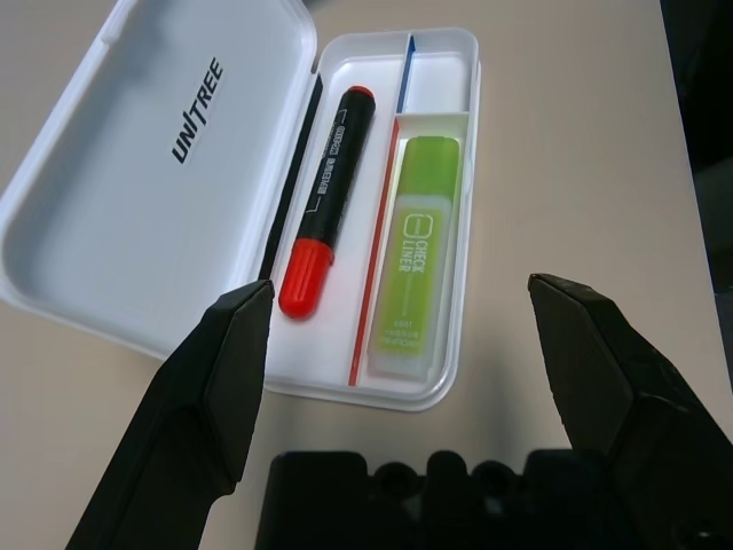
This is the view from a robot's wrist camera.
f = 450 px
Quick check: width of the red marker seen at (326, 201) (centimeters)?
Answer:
That'd be about 1.6 cm.
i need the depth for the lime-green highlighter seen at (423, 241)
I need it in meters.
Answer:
Estimated at 0.184 m.
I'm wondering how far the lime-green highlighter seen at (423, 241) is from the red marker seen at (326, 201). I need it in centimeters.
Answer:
Looks like 4.9 cm.
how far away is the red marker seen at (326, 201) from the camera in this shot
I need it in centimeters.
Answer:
Looks like 20.3 cm.
